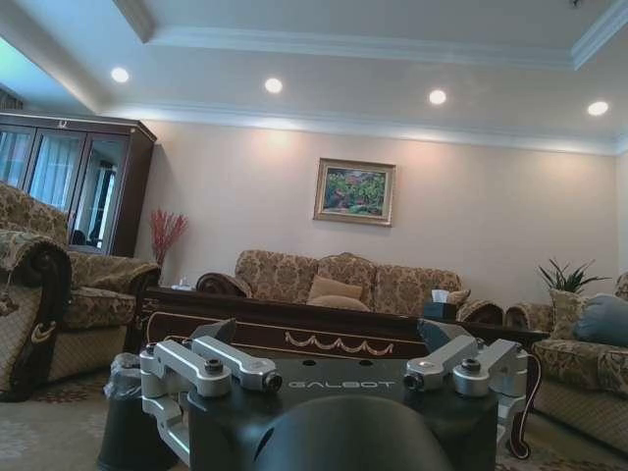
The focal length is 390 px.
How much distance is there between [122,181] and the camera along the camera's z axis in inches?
145.59

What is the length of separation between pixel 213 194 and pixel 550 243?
11.354 ft

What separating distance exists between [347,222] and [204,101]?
2.046 metres

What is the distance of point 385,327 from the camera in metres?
1.630

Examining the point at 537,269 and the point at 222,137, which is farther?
the point at 222,137

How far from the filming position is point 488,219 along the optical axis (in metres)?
3.864

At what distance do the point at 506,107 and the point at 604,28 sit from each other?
1.029m

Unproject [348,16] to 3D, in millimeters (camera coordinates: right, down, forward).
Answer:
(299, -1691, 2893)

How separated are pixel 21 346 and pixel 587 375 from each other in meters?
2.515

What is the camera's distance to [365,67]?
10.770 feet

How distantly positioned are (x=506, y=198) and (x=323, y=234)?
1904 millimetres

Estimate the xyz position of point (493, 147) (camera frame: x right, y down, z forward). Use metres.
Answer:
(1.924, -0.956, 4.002)

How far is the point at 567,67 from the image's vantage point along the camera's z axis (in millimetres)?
3020

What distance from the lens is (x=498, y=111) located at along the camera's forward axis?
3.748 metres

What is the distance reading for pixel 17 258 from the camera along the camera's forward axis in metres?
1.455

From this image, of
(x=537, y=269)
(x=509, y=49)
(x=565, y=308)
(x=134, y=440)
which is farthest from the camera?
(x=537, y=269)

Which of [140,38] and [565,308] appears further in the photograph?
[140,38]

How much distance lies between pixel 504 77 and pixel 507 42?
302mm

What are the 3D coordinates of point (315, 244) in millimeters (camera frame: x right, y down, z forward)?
(61, 61, 3910)

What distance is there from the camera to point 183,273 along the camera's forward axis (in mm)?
3872

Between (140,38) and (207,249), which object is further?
(207,249)

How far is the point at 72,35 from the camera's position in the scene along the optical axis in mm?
3295

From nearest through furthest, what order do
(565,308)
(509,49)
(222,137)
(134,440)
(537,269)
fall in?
1. (134,440)
2. (565,308)
3. (509,49)
4. (537,269)
5. (222,137)
